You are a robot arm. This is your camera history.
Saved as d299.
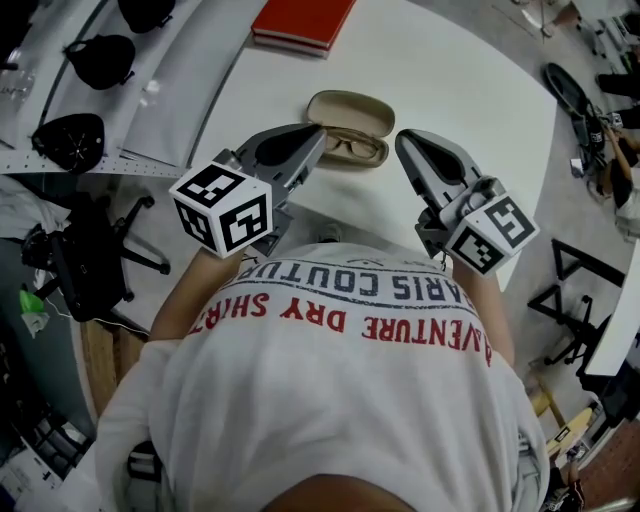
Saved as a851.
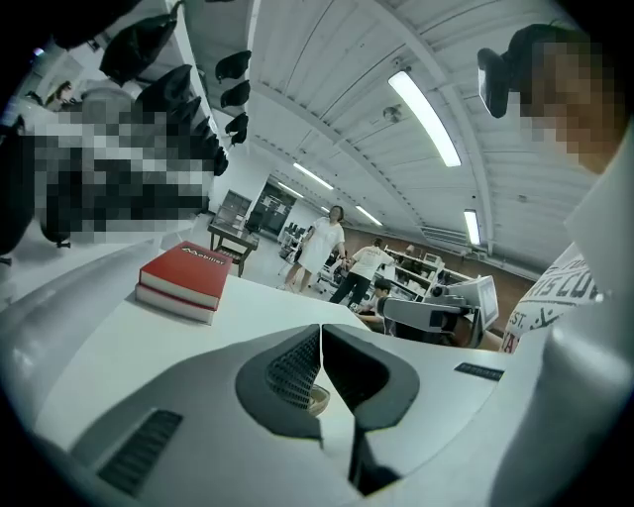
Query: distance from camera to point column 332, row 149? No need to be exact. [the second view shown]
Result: 2.7 m.
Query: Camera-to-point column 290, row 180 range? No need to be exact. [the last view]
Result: 4.3 m.
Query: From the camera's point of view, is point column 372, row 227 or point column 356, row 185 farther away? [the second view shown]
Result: Point column 372, row 227.
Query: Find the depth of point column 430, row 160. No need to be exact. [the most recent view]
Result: 1.7 m.
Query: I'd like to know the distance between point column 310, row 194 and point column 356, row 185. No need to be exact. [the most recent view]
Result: 1.5 m.
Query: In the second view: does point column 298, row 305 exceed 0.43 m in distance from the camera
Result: Yes.
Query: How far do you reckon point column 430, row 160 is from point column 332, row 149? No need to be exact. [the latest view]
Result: 1.9 m.
